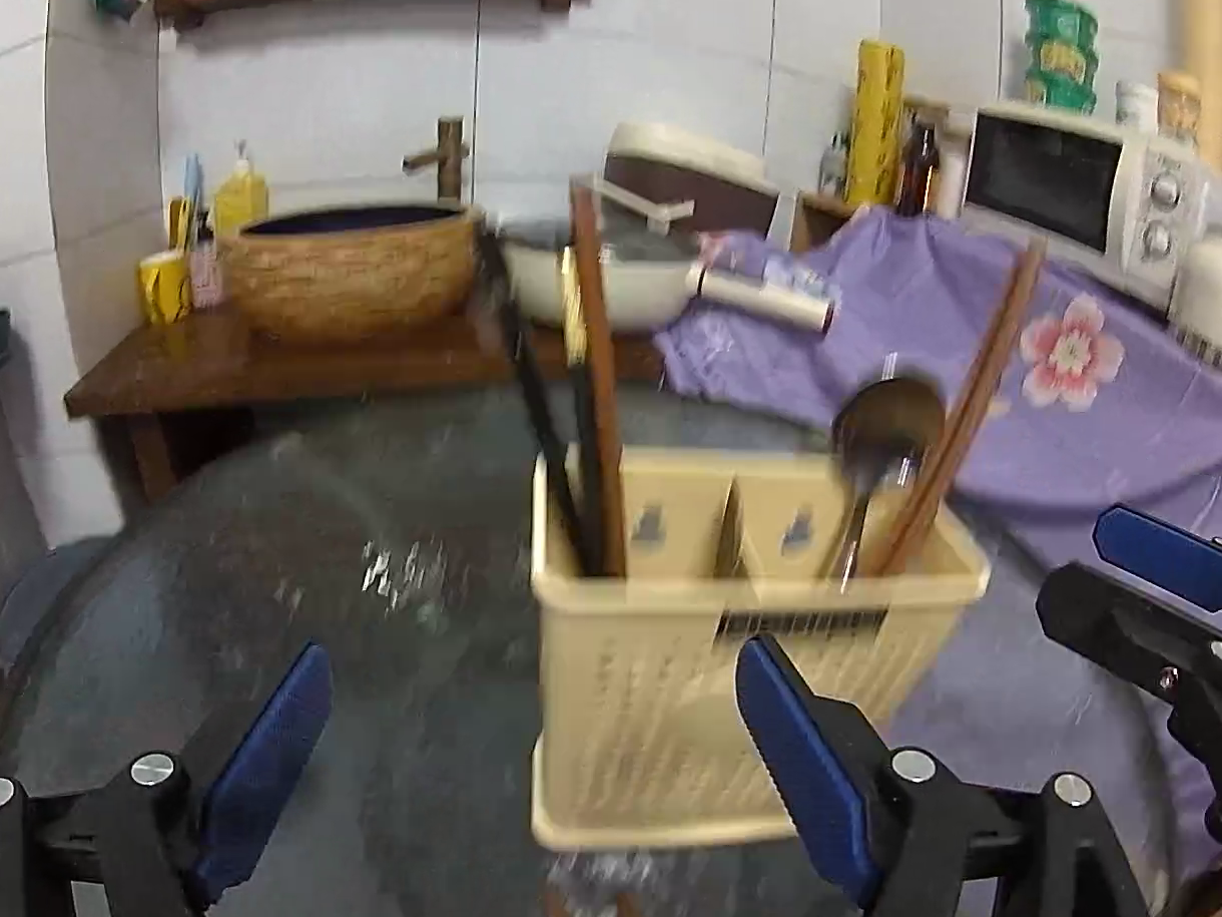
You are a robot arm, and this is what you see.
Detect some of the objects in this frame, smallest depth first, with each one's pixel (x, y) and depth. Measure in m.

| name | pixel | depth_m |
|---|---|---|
| brown wooden chopstick | [586, 243] | 0.176 |
| metal ladle | [882, 435] | 0.183 |
| cream plastic utensil holder | [644, 741] | 0.187 |
| woven basket bowl | [336, 275] | 0.672 |
| white cooking pot | [642, 294] | 0.745 |
| yellow cup | [163, 280] | 0.834 |

